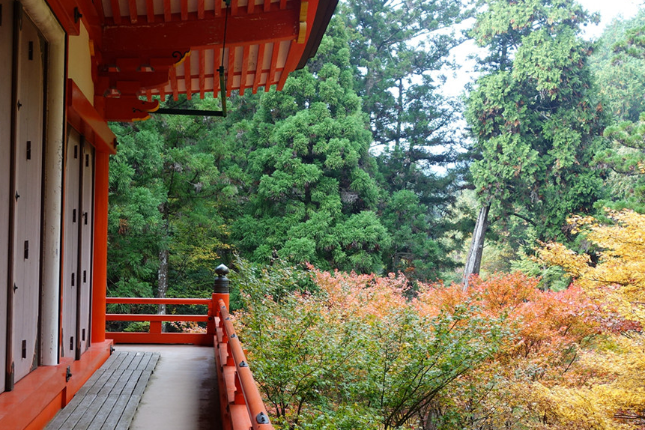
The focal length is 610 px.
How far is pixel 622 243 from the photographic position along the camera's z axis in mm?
8813

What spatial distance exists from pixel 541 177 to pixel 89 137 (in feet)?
54.2

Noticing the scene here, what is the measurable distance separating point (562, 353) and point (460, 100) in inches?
585

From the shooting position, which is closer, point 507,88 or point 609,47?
point 507,88

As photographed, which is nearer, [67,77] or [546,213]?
[67,77]

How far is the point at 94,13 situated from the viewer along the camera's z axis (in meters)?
4.70

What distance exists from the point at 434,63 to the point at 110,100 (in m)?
20.8

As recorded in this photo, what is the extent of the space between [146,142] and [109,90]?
904cm

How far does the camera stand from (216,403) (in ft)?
14.0

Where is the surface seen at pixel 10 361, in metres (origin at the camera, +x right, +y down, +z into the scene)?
(-1.64, 0.77, 3.07)

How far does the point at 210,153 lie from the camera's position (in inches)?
671

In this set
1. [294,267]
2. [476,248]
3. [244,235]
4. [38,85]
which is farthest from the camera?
[476,248]

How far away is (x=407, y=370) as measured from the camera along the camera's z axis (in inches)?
278

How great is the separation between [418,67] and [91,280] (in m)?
20.8

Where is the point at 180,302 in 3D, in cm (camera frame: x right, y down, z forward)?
(-174, 107, 728)

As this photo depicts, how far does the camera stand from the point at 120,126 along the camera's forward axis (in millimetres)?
14409

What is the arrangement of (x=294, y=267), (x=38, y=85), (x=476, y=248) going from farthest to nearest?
1. (x=476, y=248)
2. (x=294, y=267)
3. (x=38, y=85)

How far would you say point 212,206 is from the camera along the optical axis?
16.1 m

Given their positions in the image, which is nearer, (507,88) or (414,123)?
(507,88)

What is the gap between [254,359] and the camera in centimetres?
649

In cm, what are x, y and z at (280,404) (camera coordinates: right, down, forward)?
(-46, 209, 657)

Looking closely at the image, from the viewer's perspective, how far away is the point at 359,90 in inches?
917

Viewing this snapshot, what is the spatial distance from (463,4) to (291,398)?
22387 millimetres
